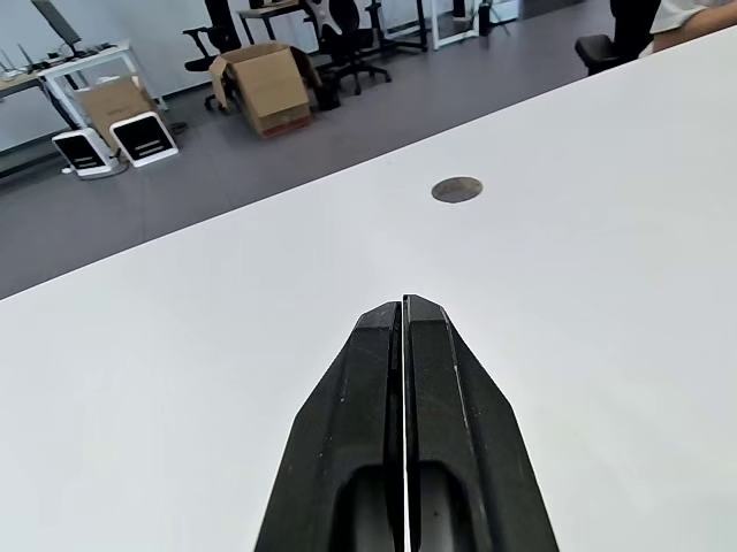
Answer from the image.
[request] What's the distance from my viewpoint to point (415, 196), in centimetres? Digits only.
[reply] 40.1
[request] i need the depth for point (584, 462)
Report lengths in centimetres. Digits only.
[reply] 17.8
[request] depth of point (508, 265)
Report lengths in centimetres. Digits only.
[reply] 29.4
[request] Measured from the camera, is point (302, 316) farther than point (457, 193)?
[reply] No.
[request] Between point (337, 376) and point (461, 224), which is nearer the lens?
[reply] point (337, 376)
